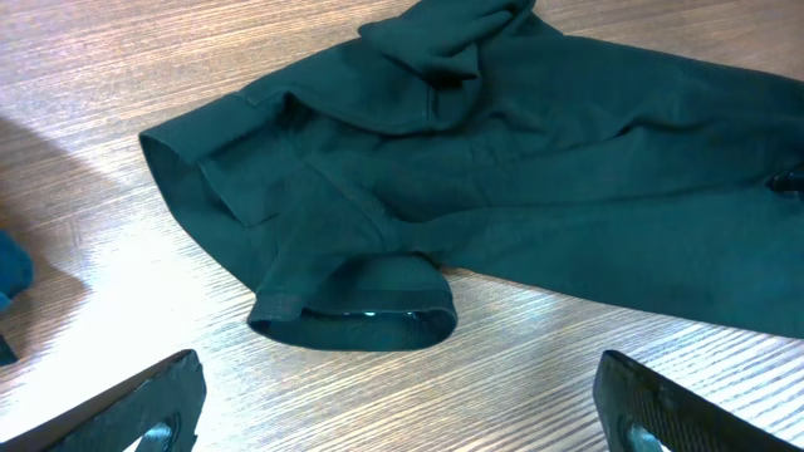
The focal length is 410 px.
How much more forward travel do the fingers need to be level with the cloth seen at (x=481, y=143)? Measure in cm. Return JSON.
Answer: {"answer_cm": 23.7}
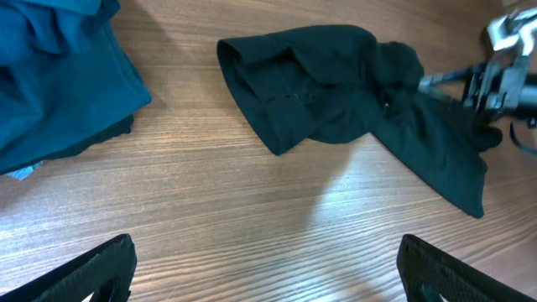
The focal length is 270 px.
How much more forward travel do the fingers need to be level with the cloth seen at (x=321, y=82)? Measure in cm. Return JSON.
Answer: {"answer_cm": 35.3}
